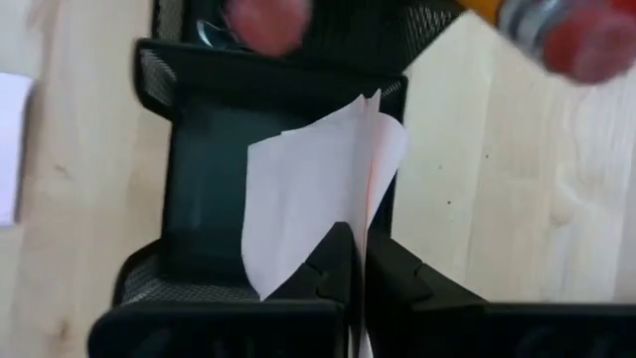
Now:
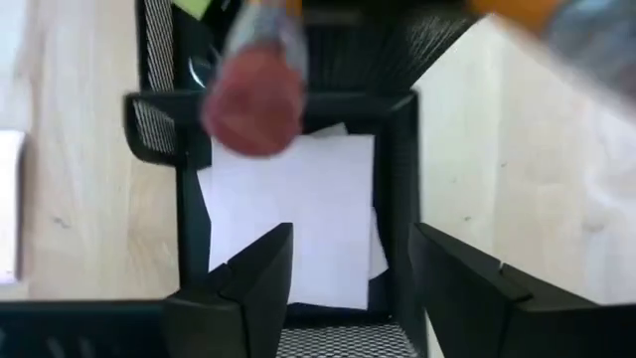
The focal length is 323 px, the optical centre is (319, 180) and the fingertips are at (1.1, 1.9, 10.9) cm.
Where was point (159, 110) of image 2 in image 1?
[164, 64]
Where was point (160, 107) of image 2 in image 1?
[165, 61]
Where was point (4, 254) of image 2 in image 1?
[4, 197]
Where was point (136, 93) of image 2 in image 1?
[147, 39]
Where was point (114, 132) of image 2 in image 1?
[121, 90]
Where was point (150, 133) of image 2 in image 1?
[153, 82]
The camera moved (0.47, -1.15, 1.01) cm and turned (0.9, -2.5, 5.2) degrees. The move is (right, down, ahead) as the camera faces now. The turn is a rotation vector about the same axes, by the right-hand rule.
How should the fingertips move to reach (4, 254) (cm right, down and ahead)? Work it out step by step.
Match in image 1: (4, 197)
Lens distortion: small
Corrected for the turn = (4, 197) rotated by (-0.9, 2.5, -5.2) degrees = (33, 228)
Parallax in x = 33 - 4 = 29 px
Pixels from centre = 33 - 319 = -286 px
Depth = (focal length * move right - pixels from centre * move ahead) / parallax = (323 * 0.47 - (-286) * 1.01) / 29 = (151.81 - (-288.86)) / 29 = 440.67 / 29 = 15.2 cm
Right of the camera: about -15.0 cm
Down from the camera: about 3.5 cm
Offset = (right, down, depth) - fingertips = (-15.0, 3.5, 15.2) - (1.1, 1.9, 10.9) = (-16.1, 1.6, 4.3) cm
Would the fingertips close on that exact spot? no
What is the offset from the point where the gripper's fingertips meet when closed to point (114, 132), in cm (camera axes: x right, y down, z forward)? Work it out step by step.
Match in image 1: (121, 90)
Lens distortion: small
Corrected for the turn = (121, 90) rotated by (-0.9, 2.5, -5.2) degrees = (134, 115)
Parallax in x = 134 - 114 = 20 px
Pixels from centre = 134 - 319 = -185 px
Depth = (focal length * move right - pixels from centre * move ahead) / parallax = (323 * 0.47 - (-185) * 1.01) / 20 = (151.81 - (-186.85)) / 20 = 338.66 / 20 = 16.9 cm
Right of the camera = (x - centre x) * depth / focal length = (114 - 319) * 16.9 / 323 = -10.7 cm
Down from the camera = (y - centre y) * depth / focal length = (132 - 180) * 16.9 / 323 = -2.5 cm
Offset = (right, down, depth) - fingertips = (-10.7, -2.5, 16.9) - (1.1, 1.9, 10.9) = (-11.8, -4.4, 6.0) cm
Would the fingertips close on that exact spot? no
